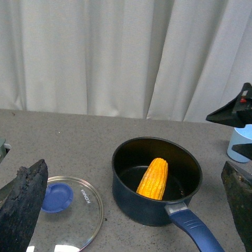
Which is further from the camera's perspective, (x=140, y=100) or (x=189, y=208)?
(x=140, y=100)

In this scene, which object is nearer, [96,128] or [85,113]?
[96,128]

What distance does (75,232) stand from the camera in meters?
0.361

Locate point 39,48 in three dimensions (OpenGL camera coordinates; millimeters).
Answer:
(-247, 219, -583)

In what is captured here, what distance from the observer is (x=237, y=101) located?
316mm

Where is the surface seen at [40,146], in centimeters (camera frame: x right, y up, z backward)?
(-23.0, -5.6, -55.0)

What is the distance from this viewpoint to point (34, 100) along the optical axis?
678mm

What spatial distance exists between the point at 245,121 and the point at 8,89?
659mm

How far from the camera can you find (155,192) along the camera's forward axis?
0.386m

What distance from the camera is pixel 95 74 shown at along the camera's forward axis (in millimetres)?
639

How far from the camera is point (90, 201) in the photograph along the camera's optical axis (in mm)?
418

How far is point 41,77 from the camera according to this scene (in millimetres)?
633

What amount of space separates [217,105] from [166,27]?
0.295m

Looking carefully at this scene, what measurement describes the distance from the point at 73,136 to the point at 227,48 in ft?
1.602

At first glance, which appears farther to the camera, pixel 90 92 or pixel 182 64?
pixel 90 92

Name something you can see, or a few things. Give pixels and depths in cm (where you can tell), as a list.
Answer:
- pot (140, 207): 35.3 cm
- light blue cup (242, 142)

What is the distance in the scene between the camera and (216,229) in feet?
1.303

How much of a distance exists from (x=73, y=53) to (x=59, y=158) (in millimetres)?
294
